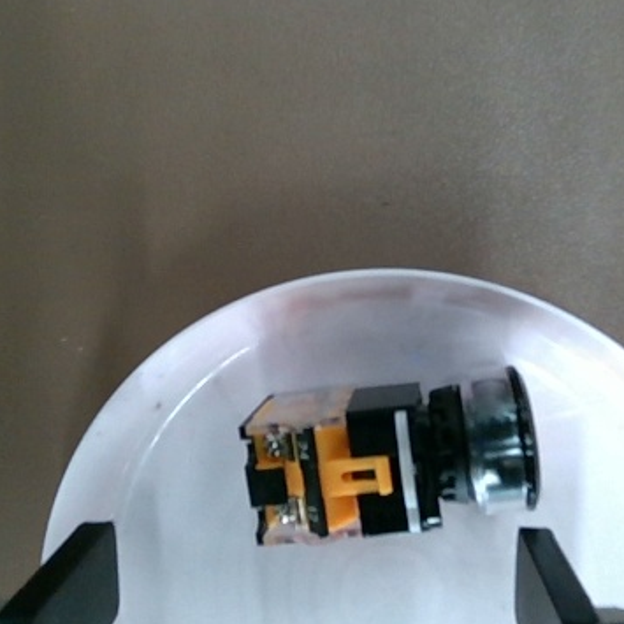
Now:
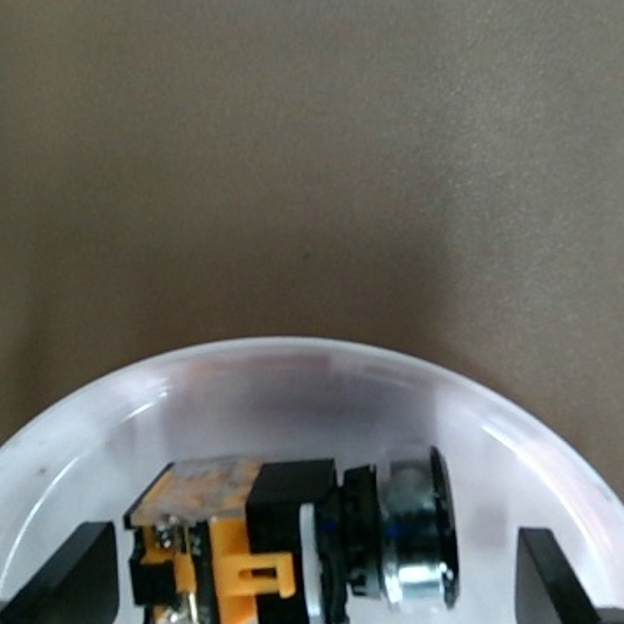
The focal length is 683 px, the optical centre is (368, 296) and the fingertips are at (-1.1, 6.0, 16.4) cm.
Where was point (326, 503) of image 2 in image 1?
[417, 410]
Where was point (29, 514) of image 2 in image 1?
[149, 445]
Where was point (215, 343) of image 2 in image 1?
[305, 279]
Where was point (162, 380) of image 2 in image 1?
[259, 318]
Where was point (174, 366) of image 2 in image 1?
[269, 303]
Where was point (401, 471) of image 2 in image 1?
[483, 384]
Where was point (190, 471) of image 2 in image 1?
[289, 400]
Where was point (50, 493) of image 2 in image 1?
[166, 426]
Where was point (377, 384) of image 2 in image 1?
[455, 312]
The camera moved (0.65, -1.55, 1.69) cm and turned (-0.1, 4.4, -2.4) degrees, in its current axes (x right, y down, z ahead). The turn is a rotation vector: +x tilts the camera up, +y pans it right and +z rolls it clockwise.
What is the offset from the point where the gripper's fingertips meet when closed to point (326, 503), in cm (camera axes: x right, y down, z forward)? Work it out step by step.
In image 1: (417, 410)
Lens distortion: small
Without the rotation = (417, 410) rotated by (0.1, -4.4, 2.4) degrees = (360, 409)
Shift in y = 409 − 503 = -94 px
Pixels from centre = 409 − 296 = 113 px
Depth = (focal length × move down − pixels from centre × move ahead) / shift = (683 × (-1.55) − 113 × 1.69) / (-94) = (-1058.65 − 190.97) / (-94) = -1249.62 / (-94) = 13.3 cm
Right of the camera = (x − centre x) × depth / focal length = (326 − 368) × 13.3 / 683 = -0.8 cm
Down from the camera = (y − centre y) × depth / focal length = (503 − 296) × 13.3 / 683 = 4.0 cm
Offset = (right, down, depth) − fingertips = (-0.8, 4.0, 13.3) − (-1.1, 6.0, 16.4) = (0.3, -2.0, -3.1) cm
If I closed now, would that point be between the fingertips? no
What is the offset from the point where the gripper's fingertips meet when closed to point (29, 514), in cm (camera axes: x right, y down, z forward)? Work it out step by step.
In image 1: (149, 445)
Lens distortion: small
Without the rotation = (149, 445) rotated by (0.1, -4.4, 2.4) degrees = (83, 437)
Shift in y = 437 − 514 = -77 px
Pixels from centre = 437 − 296 = 141 px
Depth = (focal length × move down − pixels from centre × move ahead) / shift = (683 × (-1.55) − 141 × 1.69) / (-77) = (-1058.65 − 238.29) / (-77) = -1296.94 / (-77) = 16.8 cm
Right of the camera ≈ -8.4 cm
Down from the camera ≈ 5.5 cm
Offset = (right, down, depth) − fingertips = (-8.4, 5.5, 16.8) − (-1.1, 6.0, 16.4) = (-7.3, -0.5, 0.4) cm
If I closed now, would that point be between the fingertips? no
